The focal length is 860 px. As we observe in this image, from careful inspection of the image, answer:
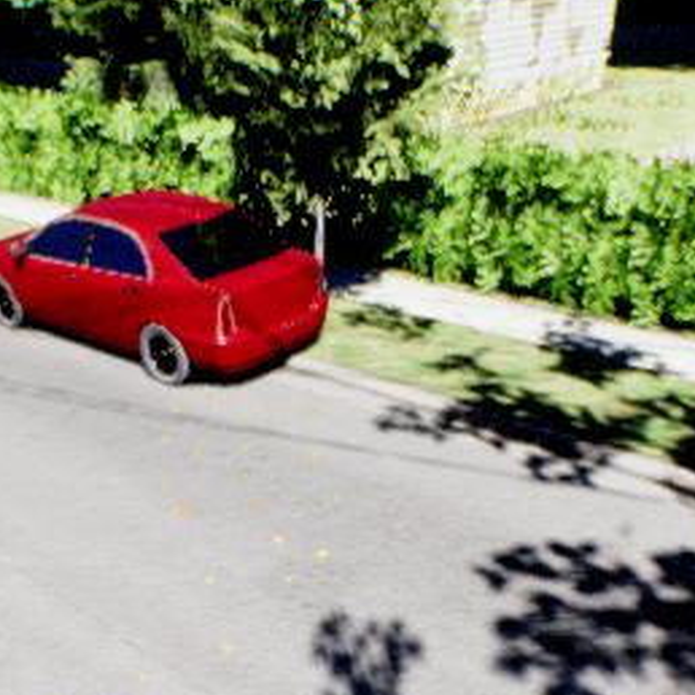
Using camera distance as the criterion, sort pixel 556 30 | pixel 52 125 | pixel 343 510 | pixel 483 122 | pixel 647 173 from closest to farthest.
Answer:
pixel 343 510
pixel 647 173
pixel 52 125
pixel 483 122
pixel 556 30

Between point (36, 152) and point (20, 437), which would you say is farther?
point (36, 152)

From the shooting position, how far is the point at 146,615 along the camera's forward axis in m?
5.82

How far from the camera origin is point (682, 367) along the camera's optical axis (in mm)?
9846

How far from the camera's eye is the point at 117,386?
9.60 metres

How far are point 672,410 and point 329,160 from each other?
4.55 metres

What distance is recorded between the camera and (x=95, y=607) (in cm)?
590

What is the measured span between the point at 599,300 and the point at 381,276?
126 inches

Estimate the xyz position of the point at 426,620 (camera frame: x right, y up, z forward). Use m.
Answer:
(0.56, -1.93, 5.83)

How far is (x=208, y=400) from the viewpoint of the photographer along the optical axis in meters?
9.28

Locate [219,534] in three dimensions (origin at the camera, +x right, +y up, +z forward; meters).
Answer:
(-1.05, -1.54, 6.82)

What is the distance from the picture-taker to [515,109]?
93.6 ft

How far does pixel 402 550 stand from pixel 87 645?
8.28 ft

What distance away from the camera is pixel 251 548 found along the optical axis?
21.8 ft

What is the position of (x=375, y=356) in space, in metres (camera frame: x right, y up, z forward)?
(0.30, -0.19, 10.12)

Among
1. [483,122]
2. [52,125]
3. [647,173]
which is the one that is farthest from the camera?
[483,122]

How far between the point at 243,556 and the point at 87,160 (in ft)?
38.9

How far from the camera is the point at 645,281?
11800mm

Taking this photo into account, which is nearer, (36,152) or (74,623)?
(74,623)

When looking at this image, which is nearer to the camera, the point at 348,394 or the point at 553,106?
the point at 348,394

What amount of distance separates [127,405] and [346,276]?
476cm

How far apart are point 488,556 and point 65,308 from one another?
6127 mm

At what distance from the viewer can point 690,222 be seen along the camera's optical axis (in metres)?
10.4
